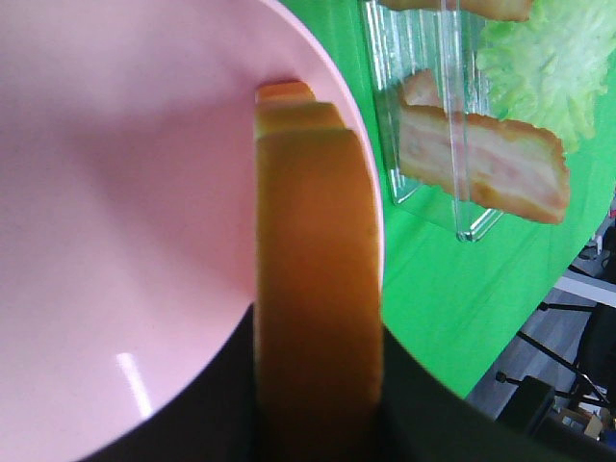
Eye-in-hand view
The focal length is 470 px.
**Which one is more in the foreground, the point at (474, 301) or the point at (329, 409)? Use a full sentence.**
Between the point at (474, 301) and the point at (329, 409), the one more in the foreground is the point at (329, 409).

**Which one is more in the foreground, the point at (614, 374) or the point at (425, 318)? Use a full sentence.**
Between the point at (614, 374) and the point at (425, 318), the one more in the foreground is the point at (425, 318).

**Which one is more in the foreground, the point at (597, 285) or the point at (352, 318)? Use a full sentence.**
Between the point at (597, 285) and the point at (352, 318), the one more in the foreground is the point at (352, 318).

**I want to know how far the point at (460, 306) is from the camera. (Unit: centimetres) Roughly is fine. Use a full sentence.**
Measured from the camera, the point at (460, 306) is 37cm away.

